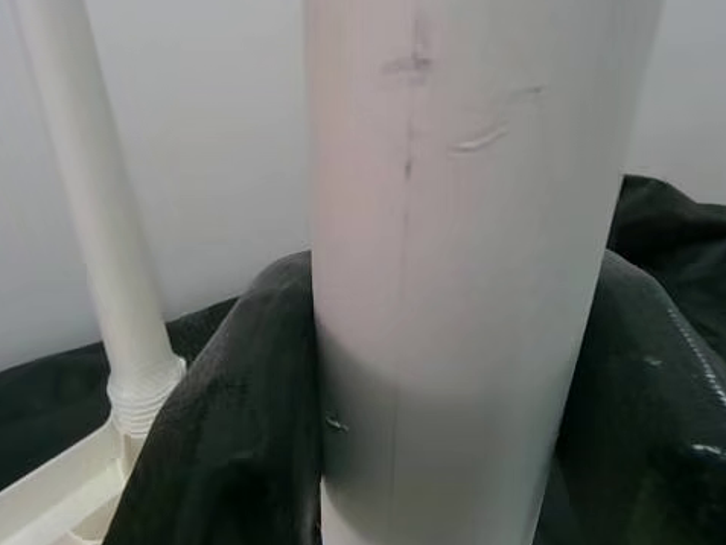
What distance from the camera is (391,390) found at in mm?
69

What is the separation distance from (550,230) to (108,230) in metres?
0.253

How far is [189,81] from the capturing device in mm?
480

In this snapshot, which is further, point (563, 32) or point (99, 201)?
point (99, 201)

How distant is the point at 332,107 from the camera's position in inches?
2.40

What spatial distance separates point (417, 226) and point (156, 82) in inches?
18.14

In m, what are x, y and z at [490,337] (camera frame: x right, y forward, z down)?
(0.013, 0.064, 0.007)

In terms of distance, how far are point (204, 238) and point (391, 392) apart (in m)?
0.498

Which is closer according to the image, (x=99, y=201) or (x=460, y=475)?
(x=460, y=475)

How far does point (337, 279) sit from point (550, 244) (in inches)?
0.88

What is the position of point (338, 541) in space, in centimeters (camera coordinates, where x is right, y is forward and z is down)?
(-0.3, 8.5, 3.6)

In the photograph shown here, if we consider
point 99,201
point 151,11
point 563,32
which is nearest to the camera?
point 563,32

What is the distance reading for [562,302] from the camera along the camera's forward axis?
0.064 meters

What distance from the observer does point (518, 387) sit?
68 mm

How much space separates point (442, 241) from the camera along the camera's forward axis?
0.059 meters

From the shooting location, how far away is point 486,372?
0.066m

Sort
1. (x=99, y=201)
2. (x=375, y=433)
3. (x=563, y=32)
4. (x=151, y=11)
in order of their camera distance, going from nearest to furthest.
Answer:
1. (x=563, y=32)
2. (x=375, y=433)
3. (x=99, y=201)
4. (x=151, y=11)

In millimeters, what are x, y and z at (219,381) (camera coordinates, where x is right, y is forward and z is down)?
(-14, 64, 11)

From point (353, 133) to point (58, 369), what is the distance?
1.798 ft

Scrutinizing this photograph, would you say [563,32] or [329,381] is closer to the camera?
[563,32]

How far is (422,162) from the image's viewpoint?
0.057 m

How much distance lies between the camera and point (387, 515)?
79 millimetres
